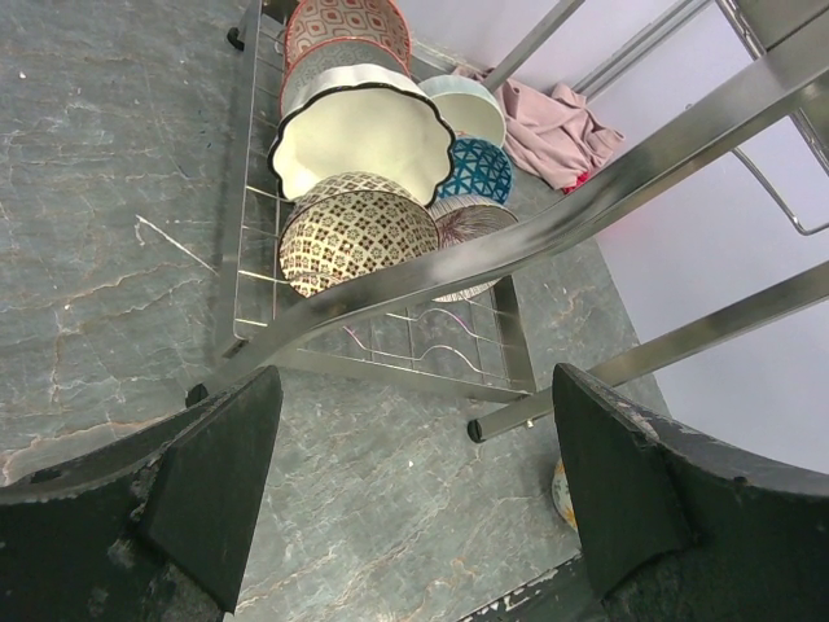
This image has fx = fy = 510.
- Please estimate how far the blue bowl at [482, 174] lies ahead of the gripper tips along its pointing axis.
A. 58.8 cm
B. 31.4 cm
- B. 31.4 cm
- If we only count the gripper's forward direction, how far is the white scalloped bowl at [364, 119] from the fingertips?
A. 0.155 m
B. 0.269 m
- B. 0.269 m
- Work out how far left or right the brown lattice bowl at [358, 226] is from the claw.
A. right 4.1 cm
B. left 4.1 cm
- B. left 4.1 cm
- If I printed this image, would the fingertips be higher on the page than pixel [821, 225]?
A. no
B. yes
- A. no
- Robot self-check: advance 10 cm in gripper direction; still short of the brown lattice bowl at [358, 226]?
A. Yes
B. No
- A. Yes
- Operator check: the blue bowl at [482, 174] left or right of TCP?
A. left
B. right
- B. right
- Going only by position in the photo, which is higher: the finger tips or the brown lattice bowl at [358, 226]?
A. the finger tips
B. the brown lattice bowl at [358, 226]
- B. the brown lattice bowl at [358, 226]
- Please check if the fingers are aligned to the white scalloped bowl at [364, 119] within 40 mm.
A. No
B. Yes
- A. No
